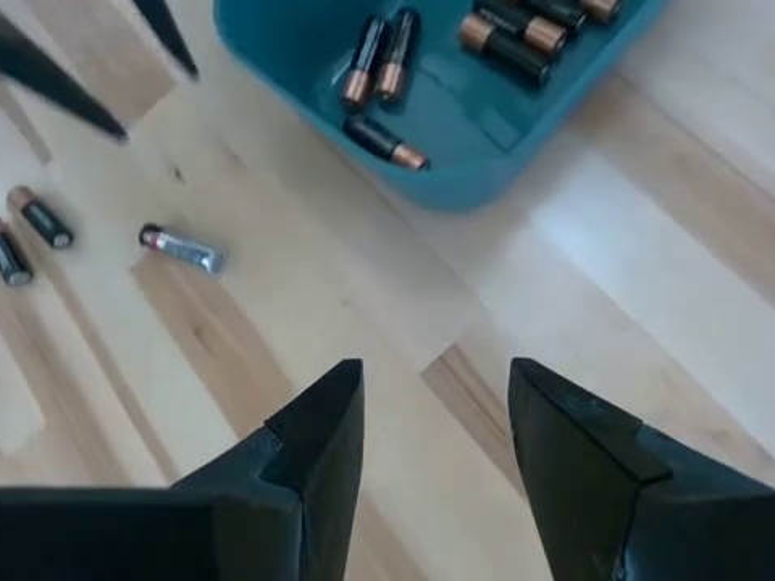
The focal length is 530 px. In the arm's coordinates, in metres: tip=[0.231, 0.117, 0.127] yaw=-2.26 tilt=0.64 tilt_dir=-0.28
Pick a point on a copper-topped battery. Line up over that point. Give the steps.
Copper-topped battery: at (367, 50)
Where the gripper would land: (492, 401)
Error right in the image ≈ -0.054 m
Error up in the image ≈ 0.176 m
Image right, in the arm's axes = (cos(yaw), sin(yaw)) = (cos(-2.26), sin(-2.26)) = (-0.636, -0.772)
Image up, in the arm's axes = (-sin(yaw), cos(yaw)) = (0.772, -0.636)
Move = error right * image right + error up * image up = -0.054 * (-0.636, -0.772) + 0.176 * (0.772, -0.636) = (0.170, -0.070) m
New position = tip + move = (0.231, 0.117) + (0.170, -0.070) = (0.401, 0.047) m
Distance to move = sqrt(0.170^2 + (-0.070)^2) = 0.184 m
Lined up to begin with (within 0.02 m)? 0.184 >= 0.02, so no
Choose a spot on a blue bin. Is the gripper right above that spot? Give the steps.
Blue bin: at (478, 121)
Where the gripper would land: (492, 401)
Error right in the image ≈ -0.001 m
Error up in the image ≈ 0.134 m
Image right, in the arm's axes = (cos(yaw), sin(yaw)) = (cos(-2.26), sin(-2.26)) = (-0.636, -0.772)
Image up, in the arm's axes = (-sin(yaw), cos(yaw)) = (0.772, -0.636)
Move = error right * image right + error up * image up = -0.001 * (-0.636, -0.772) + 0.134 * (0.772, -0.636) = (0.104, -0.084) m
New position = tip + move = (0.231, 0.117) + (0.104, -0.084) = (0.335, 0.033) m
Distance to move = sqrt(0.104^2 + (-0.084)^2) = 0.134 m
Lined up (within 0.02 m)? 0.134 >= 0.02, so no
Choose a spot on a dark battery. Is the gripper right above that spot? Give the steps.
Dark battery: at (50, 228)
Where the gripper would land: (492, 401)
Error right in the image ≈ -0.244 m
Error up in the image ≈ 0.097 m
Image right, in the arm's axes = (cos(yaw), sin(yaw)) = (cos(-2.26), sin(-2.26)) = (-0.636, -0.772)
Image up, in the arm's axes = (-sin(yaw), cos(yaw)) = (0.772, -0.636)
Move = error right * image right + error up * image up = -0.244 * (-0.636, -0.772) + 0.097 * (0.772, -0.636) = (0.230, 0.127) m
New position = tip + move = (0.231, 0.117) + (0.230, 0.127) = (0.461, 0.244) m
Distance to move = sqrt(0.230^2 + 0.127^2) = 0.263 m
Lined up (within 0.02 m)? 0.263 >= 0.02, so no
